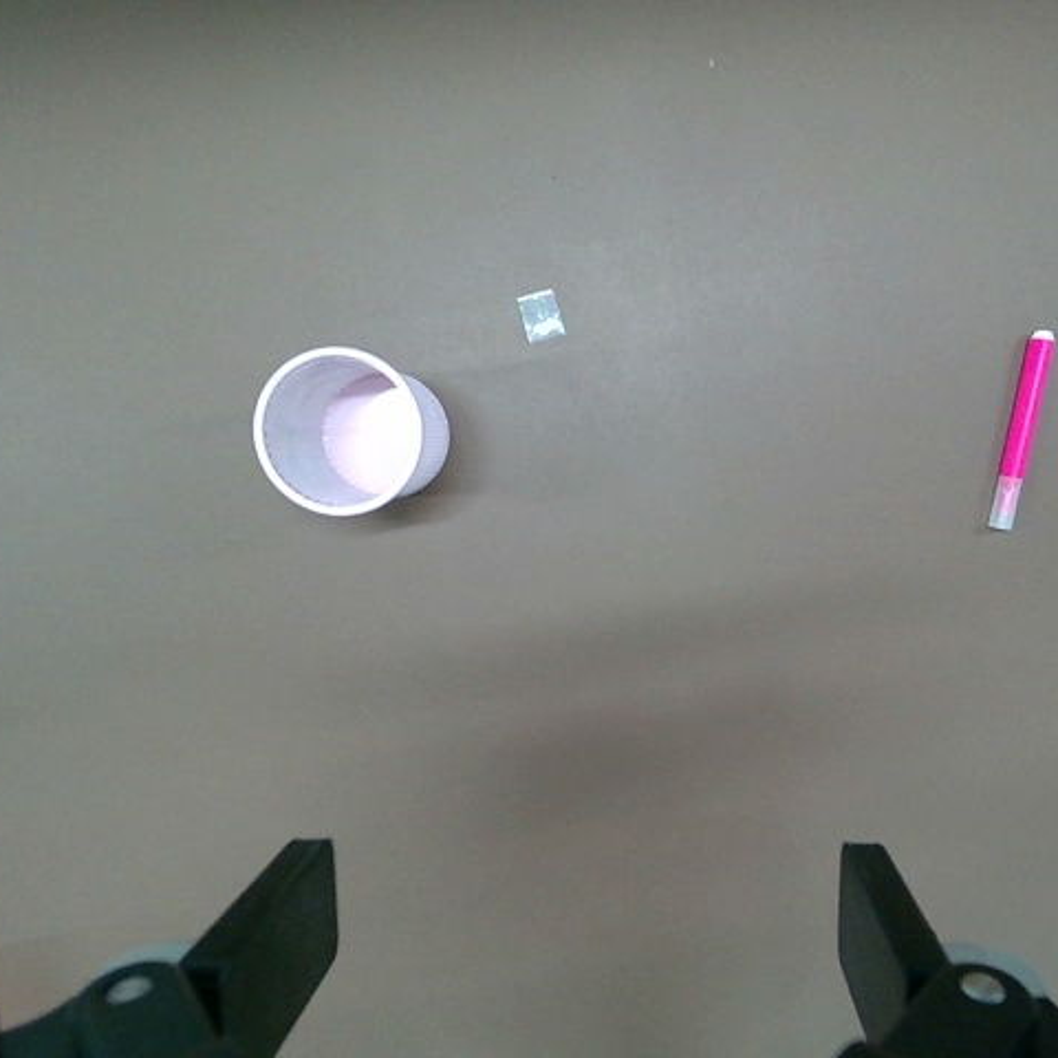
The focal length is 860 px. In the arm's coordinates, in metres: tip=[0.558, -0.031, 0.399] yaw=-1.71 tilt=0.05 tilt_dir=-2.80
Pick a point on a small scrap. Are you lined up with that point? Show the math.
Small scrap: pixel (543, 320)
Spot straight below the gripper: (616, 556)
Gap right in the picture ≈ -0.043 m
Gap up in the picture ≈ 0.150 m
Picture right, in the arm's axes = (cos(yaw), sin(yaw)) = (cos(-1.71), sin(-1.71)) = (-0.139, -0.990)
Picture up, in the arm's axes = (-sin(yaw), cos(yaw)) = (0.990, -0.139)
Move = gap right · picture right + gap up · picture up = -0.043 · (-0.139, -0.990) + 0.150 · (0.990, -0.139) = (0.154, 0.022) m
Target = tip + move = (0.558, -0.031) + (0.154, 0.022) = (0.712, -0.009) m
Distance to move = √(0.154² + 0.022²) = 0.156 m
Lined up (within 0.02 m)? 0.156 ≥ 0.02, so no
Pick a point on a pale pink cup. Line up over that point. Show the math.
Pale pink cup: pixel (347, 430)
Spot straight below the gripper: (616, 556)
Gap right in the picture ≈ -0.164 m
Gap up in the picture ≈ 0.084 m
Picture right, in the arm's axes = (cos(yaw), sin(yaw)) = (cos(-1.71), sin(-1.71)) = (-0.139, -0.990)
Picture up, in the arm's axes = (-sin(yaw), cos(yaw)) = (0.990, -0.139)
Move = gap right · picture right + gap up · picture up = -0.164 · (-0.139, -0.990) + 0.084 · (0.990, -0.139) = (0.106, 0.151) m
Target = tip + move = (0.558, -0.031) + (0.106, 0.151) = (0.664, 0.120) m
Distance to move = √(0.106² + 0.151²) = 0.184 m
Lined up before moving (within 0.02 m)? 0.184 ≥ 0.02, so no
